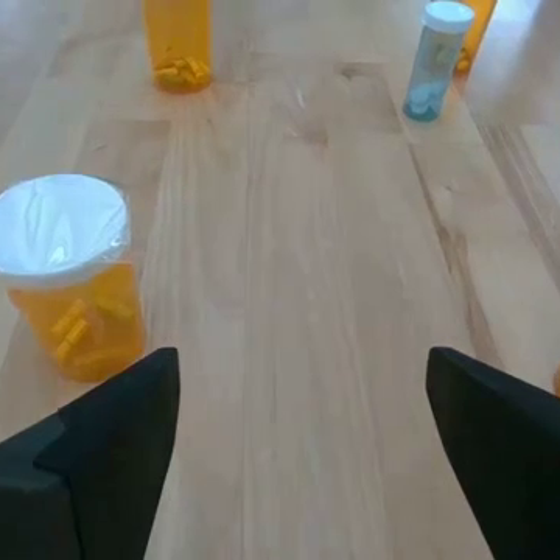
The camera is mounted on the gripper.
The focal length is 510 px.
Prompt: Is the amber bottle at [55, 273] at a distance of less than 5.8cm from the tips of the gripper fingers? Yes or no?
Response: No

